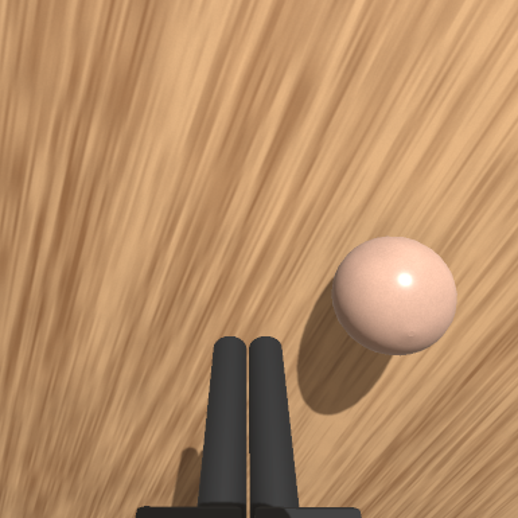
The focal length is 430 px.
In the pointing direction, the distance still to close between the jaws and the ball at (394,295) is 4 centimetres.
The gripper's remaining advance to be level with point (265,315) is 9 centimetres.
With respect to the fingers, the ball at (394,295) is located on the right.
Point (265,315) is positioned to the gripper's right.
